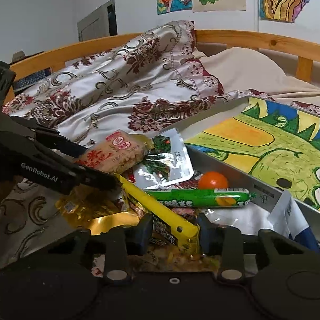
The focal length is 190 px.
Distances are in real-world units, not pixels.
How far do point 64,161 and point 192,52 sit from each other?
0.632 meters

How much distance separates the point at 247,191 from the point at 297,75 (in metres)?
0.498

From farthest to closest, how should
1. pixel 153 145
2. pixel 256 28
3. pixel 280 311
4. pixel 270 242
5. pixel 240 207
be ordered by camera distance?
1. pixel 256 28
2. pixel 153 145
3. pixel 240 207
4. pixel 270 242
5. pixel 280 311

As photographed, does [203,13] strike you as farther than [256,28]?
Yes

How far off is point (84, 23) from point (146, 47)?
1521mm

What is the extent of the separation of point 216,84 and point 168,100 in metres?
0.152

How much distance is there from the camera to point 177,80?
0.457m

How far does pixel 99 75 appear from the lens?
0.427 metres

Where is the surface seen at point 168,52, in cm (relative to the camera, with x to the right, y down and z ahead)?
(2.1, -35.2, 57.0)

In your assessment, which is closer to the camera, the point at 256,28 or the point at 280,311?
the point at 280,311

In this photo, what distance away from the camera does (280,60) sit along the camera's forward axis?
456mm

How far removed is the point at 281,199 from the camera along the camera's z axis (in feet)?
0.473

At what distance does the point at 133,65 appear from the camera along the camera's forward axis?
0.483m

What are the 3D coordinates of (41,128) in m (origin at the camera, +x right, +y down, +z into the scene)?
(-0.153, -0.042, 0.217)

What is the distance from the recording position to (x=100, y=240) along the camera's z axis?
3.13 inches

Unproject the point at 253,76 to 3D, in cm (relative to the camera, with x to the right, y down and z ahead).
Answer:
(25.2, -23.5, 46.1)

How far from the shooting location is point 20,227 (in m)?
0.183

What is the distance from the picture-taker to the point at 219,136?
321 millimetres

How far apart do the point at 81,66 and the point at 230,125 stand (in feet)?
1.472

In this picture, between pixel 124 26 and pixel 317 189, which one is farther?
pixel 124 26

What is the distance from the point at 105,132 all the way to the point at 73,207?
16.9cm

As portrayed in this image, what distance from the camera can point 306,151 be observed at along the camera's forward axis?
0.241 meters

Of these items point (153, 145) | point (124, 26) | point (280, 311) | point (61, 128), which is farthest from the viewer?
point (124, 26)
